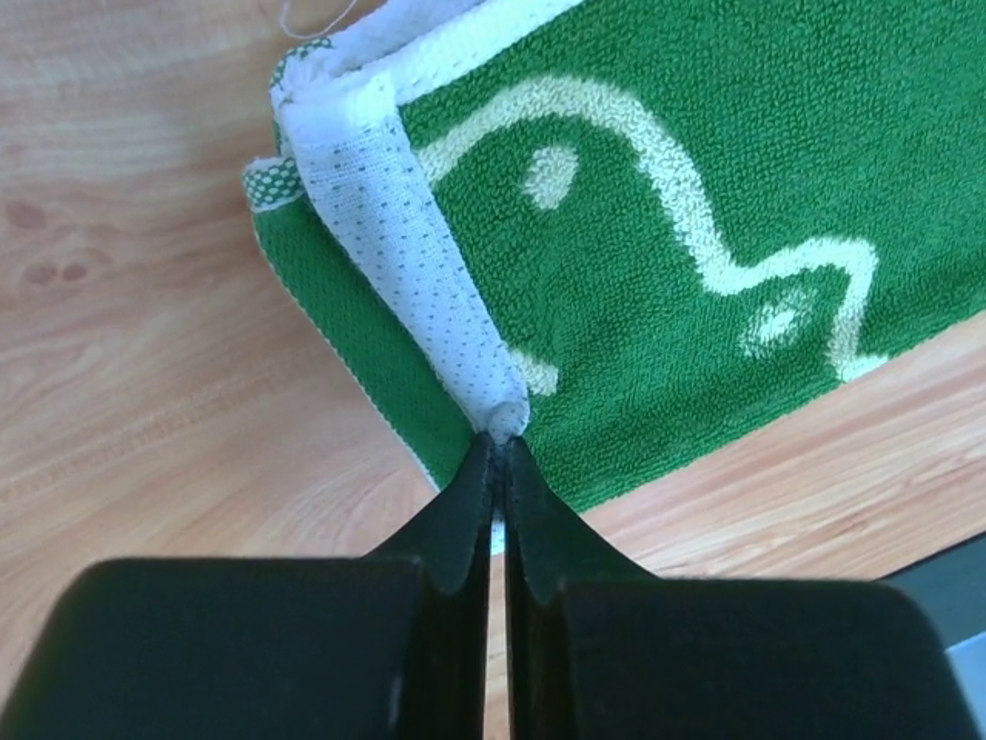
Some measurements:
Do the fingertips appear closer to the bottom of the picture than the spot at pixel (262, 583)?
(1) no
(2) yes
1
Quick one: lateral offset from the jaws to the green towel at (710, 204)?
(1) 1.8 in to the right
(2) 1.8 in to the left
1
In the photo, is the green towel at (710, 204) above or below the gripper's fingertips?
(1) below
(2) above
2
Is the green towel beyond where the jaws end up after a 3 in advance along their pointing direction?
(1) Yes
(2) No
2
